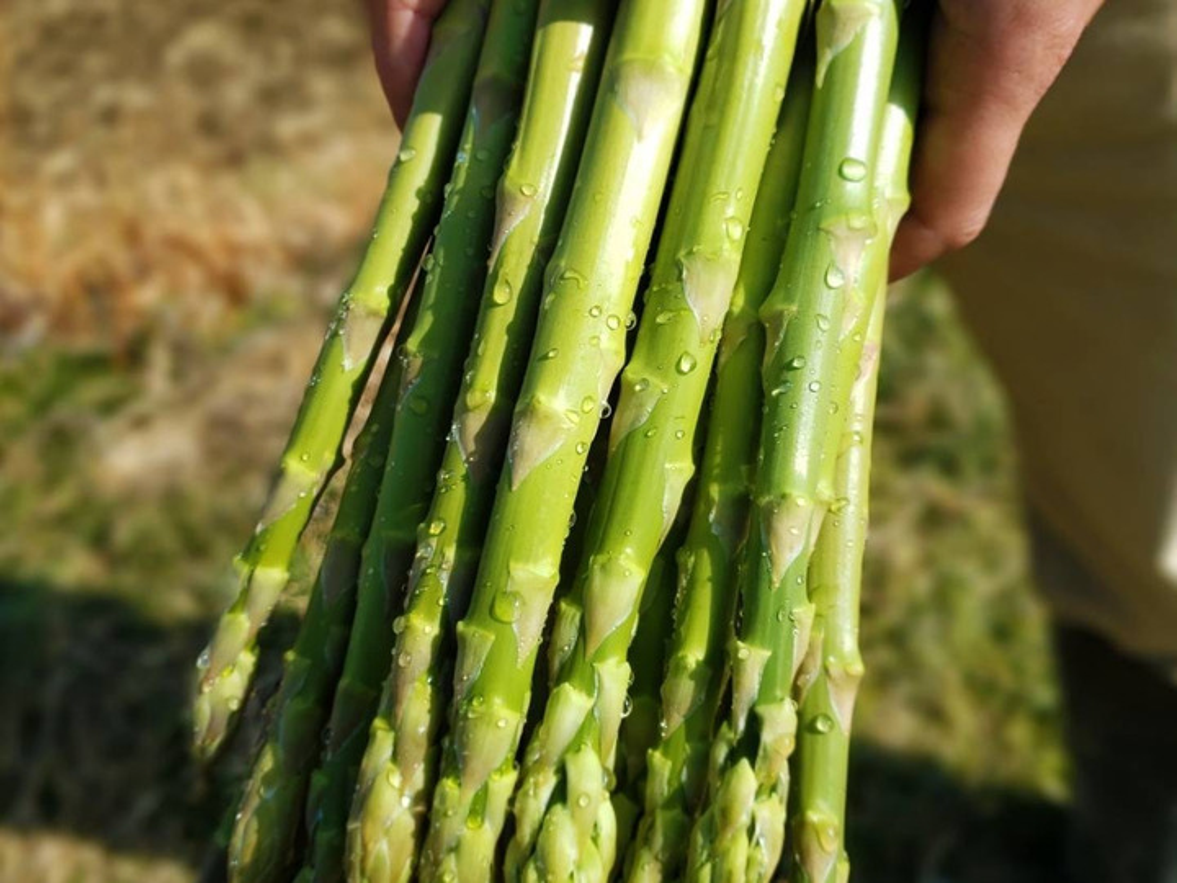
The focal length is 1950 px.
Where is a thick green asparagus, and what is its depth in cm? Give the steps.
Position in the image: (850, 524)
Endpoints: (805, 877), (909, 13)
Apparent size = sqrt((909 - 805)^2 + (877 - 13)^2) = 870 px
Actual size: about 17.5 cm
Distance = focal length * actual size / apparent size = 1950 * 17.5 / 870 = 39.2 cm
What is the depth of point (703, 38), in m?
0.394
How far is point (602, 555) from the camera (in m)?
0.378
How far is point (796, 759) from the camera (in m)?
0.393
